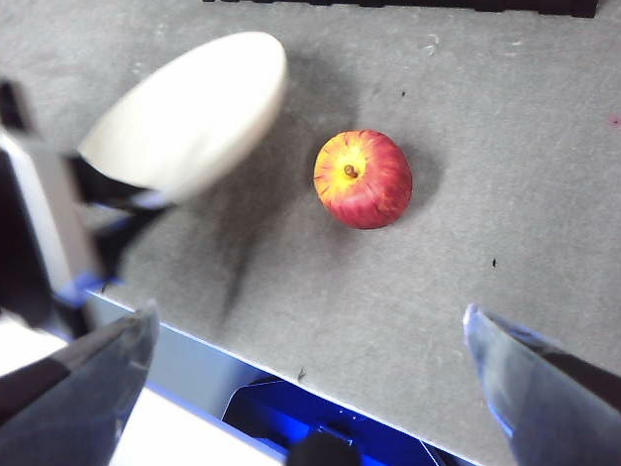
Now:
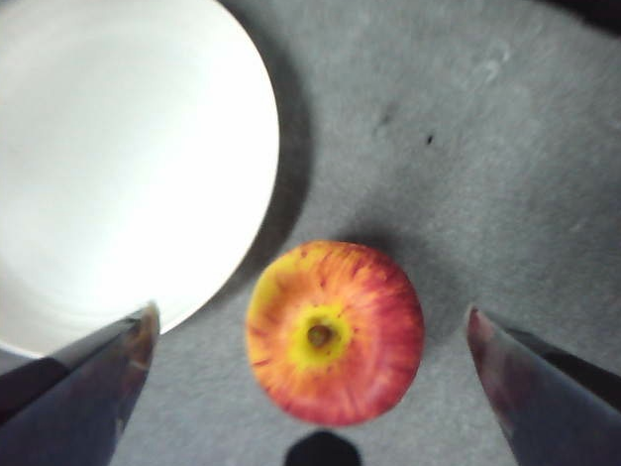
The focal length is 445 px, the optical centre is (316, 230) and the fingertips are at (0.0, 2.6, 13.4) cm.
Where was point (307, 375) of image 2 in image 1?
[347, 186]
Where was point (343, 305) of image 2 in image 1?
[358, 149]
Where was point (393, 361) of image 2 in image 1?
[387, 164]
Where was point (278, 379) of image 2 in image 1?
[333, 194]
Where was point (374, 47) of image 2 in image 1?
[362, 57]
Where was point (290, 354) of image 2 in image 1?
[337, 181]
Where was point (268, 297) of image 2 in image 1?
[322, 158]
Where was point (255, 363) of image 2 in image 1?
[320, 192]
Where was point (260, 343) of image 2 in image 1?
[322, 181]
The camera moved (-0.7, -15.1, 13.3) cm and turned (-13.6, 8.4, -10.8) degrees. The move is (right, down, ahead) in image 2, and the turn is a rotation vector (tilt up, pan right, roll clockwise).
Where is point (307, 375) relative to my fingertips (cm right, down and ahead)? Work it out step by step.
Same point in image 1: (347, 186)
Lens distortion: small
Corrected for the turn = (347, 186) rotated by (13.6, -8.4, 10.8) degrees = (300, 76)
Parallax in y = 76 − 375 = -299 px
Pixels from centre = 76 − 230 = -154 px
Depth = (focal length × move down − pixels from centre × move ahead) / parallax = (445 × (-15.1) − (-154) × 13.3) / (-299) = (-6719.5 − (-2048.2)) / (-299) = -4671.3 / (-299) = 15.6 cm
Right of the camera = (x − centre x) × depth / focal length = (307 − 316) × 15.6 / 445 = -0.3 cm
Down from the camera = (y − centre y) × depth / focal length = (375 − 230) × 15.6 / 445 = 5.1 cm
Offset = (right, down, depth) − fingertips = (-0.3, 5.1, 15.6) − (0.0, 2.6, 13.4) = (-0.3, 2.5, 2.2) cm
Would closing now pinch that exact spot? no
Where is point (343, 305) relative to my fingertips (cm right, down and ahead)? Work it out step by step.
Same point in image 1: (358, 149)
Lens distortion: small
Corrected for the turn = (358, 149) rotated by (13.6, -8.4, 10.8) degrees = (319, 38)
Parallax in y = 38 − 305 = -267 px
Pixels from centre = 38 − 230 = -192 px
Depth = (focal length × move down − pixels from centre × move ahead) / parallax = (445 × (-15.1) − (-192) × 13.3) / (-267) = (-6719.5 − (-2553.6)) / (-267) = -4165.9 / (-267) = 15.6 cm
Right of the camera = (x − centre x) × depth / focal length = (343 − 316) × 15.6 / 445 = 0.9 cm
Down from the camera = (y − centre y) × depth / focal length = (305 − 230) × 15.6 / 445 = 2.6 cm
Offset = (right, down, depth) − fingertips = (0.9, 2.6, 15.6) − (0.0, 2.6, 13.4) = (0.9, 0.0, 2.2) cm
Would closing now pinch that exact spot? no
